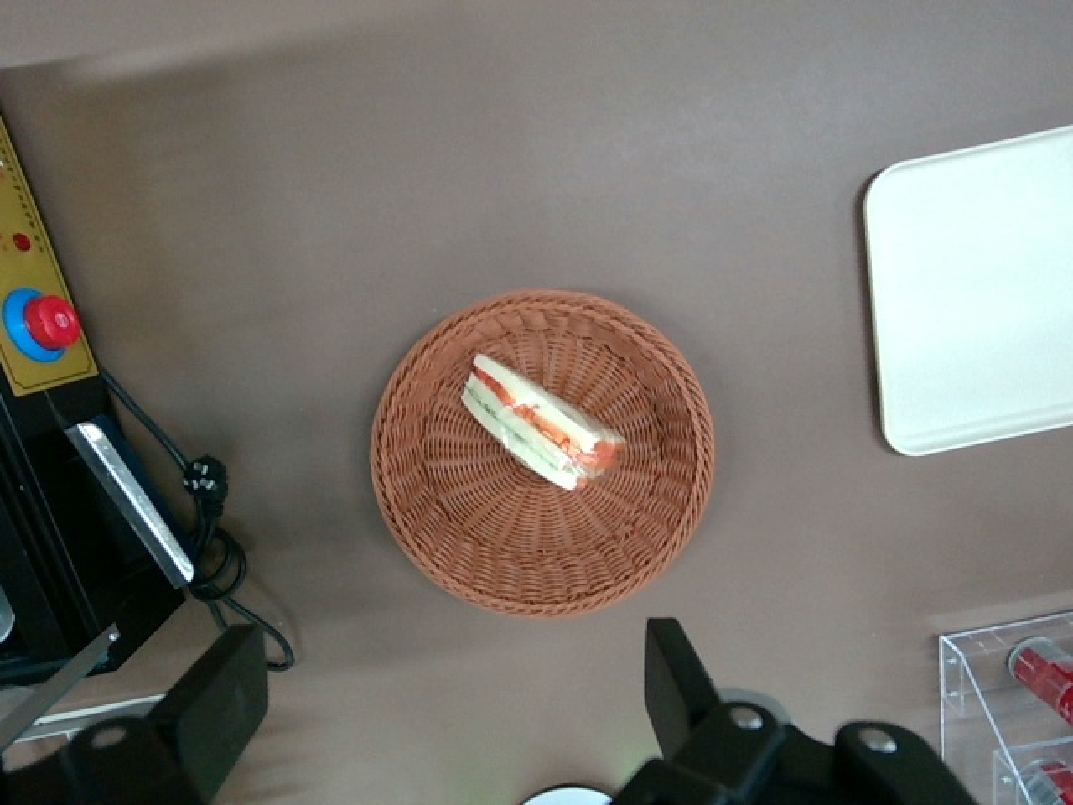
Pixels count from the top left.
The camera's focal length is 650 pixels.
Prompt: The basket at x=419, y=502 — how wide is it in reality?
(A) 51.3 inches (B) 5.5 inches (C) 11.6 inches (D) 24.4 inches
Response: C

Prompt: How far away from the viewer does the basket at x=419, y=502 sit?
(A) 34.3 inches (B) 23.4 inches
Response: B

